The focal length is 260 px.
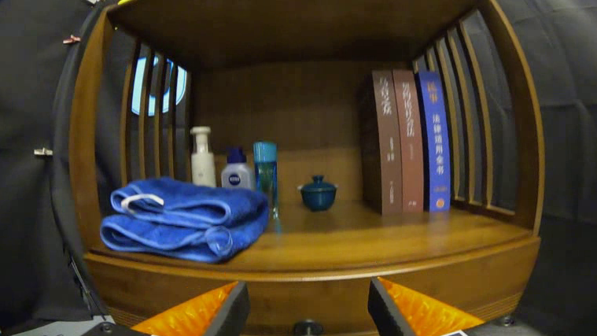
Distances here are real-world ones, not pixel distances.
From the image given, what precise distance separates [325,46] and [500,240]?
19.34 inches

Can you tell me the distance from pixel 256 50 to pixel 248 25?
10.9 centimetres

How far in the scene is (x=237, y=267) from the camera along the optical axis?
0.217 meters

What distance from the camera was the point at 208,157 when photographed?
1.451 ft

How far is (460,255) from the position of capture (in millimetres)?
202

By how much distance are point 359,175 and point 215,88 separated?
405 mm

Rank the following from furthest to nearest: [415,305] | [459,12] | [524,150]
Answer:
1. [459,12]
2. [524,150]
3. [415,305]

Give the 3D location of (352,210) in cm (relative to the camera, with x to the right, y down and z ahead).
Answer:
(9.6, 8.6, 44.2)

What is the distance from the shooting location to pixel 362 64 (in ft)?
1.814

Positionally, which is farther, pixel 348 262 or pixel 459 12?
pixel 459 12

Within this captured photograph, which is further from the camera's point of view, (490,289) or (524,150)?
(524,150)

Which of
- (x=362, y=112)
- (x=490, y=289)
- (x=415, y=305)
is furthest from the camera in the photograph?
(x=362, y=112)

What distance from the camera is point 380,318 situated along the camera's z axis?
0.363 feet

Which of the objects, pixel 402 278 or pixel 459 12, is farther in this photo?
pixel 459 12

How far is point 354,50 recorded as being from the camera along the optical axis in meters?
0.496

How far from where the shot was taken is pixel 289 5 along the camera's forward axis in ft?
1.029

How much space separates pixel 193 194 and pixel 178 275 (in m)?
0.130

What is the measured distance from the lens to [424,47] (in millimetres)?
445

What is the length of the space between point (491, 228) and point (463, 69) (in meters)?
0.301

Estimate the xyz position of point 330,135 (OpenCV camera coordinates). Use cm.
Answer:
(7.0, -8.1, 55.6)

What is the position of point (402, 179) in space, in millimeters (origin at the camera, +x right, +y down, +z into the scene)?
(167, 21, 391)

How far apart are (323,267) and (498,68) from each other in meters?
0.982

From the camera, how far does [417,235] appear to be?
10.83 inches
